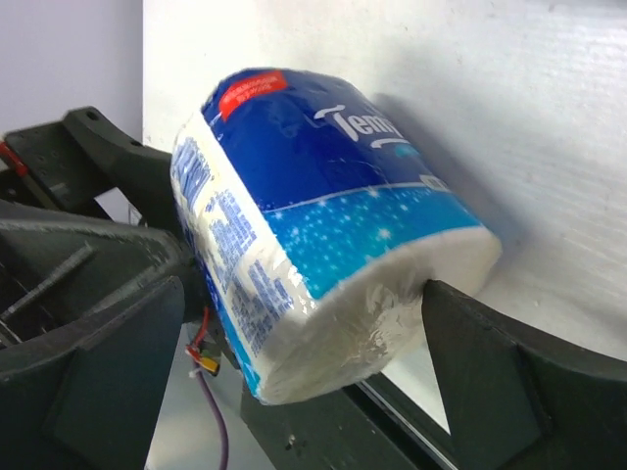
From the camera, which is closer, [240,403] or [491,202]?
[491,202]

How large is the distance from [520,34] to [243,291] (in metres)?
0.144

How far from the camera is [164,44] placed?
1.578 ft

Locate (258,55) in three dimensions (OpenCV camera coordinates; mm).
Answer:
(-42, -136, 321)

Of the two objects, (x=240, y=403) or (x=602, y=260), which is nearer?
(x=602, y=260)

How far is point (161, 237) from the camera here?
0.165 m

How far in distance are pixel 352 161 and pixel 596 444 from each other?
10.0 centimetres

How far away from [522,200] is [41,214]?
7.63 inches

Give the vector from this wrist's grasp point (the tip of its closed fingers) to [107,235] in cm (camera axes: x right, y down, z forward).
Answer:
(-7.6, -1.8, 1.5)

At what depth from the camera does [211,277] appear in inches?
6.11

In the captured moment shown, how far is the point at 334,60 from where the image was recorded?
0.252 m

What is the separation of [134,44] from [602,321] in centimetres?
61.8

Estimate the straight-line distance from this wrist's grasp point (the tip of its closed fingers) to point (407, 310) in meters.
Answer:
0.038

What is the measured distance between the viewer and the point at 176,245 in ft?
0.545

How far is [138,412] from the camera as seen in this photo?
10.9 centimetres

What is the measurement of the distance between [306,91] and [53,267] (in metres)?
0.126

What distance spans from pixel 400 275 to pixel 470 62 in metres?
0.110

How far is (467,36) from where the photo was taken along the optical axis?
7.16 inches

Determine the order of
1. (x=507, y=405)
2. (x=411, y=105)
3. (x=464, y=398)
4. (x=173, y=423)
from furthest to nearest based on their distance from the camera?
(x=173, y=423) → (x=411, y=105) → (x=464, y=398) → (x=507, y=405)

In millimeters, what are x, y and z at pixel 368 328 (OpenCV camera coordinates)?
(19, 31, 143)

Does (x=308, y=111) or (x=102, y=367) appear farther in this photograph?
(x=308, y=111)

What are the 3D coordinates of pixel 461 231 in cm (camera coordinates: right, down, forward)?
(4.7, -0.1, 13.4)

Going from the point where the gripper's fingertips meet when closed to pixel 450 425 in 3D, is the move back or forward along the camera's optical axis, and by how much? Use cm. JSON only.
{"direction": "back", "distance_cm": 2.9}

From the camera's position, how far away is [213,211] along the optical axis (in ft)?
0.496

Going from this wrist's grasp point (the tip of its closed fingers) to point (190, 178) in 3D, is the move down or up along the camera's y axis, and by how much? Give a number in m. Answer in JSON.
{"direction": "up", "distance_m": 0.040}

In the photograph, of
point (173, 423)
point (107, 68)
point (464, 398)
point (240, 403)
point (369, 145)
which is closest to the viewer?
point (464, 398)

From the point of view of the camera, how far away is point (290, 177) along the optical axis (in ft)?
0.451
